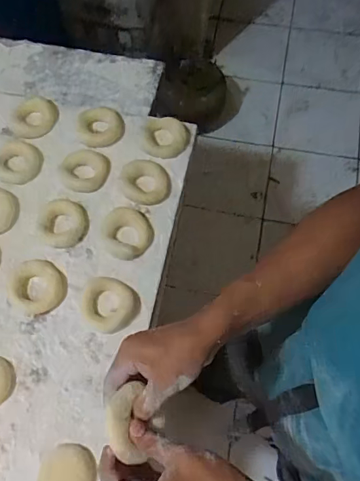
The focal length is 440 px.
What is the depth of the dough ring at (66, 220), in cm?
64.0
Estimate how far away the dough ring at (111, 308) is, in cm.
58.5
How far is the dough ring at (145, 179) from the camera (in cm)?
64.7
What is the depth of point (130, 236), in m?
0.607
